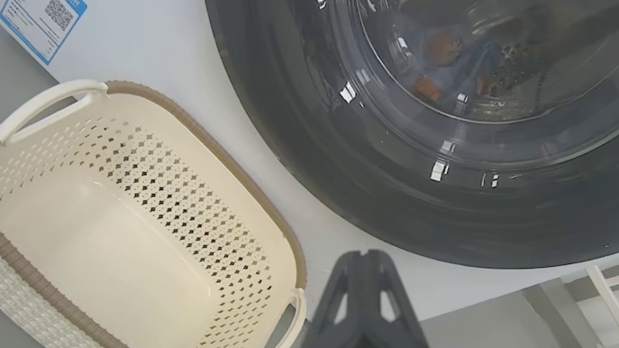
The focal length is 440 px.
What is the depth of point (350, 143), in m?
0.40
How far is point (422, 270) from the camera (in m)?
0.51
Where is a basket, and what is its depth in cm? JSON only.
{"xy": [130, 250], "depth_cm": 48.4}
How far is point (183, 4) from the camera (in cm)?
38.8
